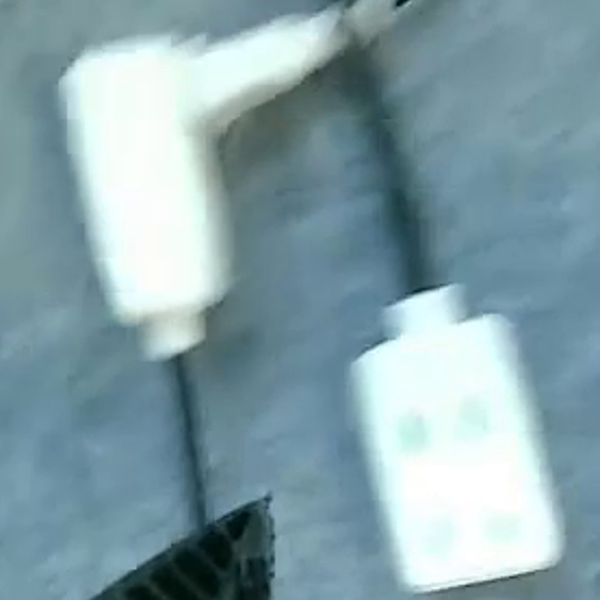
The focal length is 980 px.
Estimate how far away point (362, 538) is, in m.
0.219
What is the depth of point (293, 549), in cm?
22.4
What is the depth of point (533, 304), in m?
0.205
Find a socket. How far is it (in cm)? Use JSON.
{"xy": [455, 442], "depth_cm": 19.5}
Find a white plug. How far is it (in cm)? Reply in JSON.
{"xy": [150, 159], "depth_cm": 19.5}
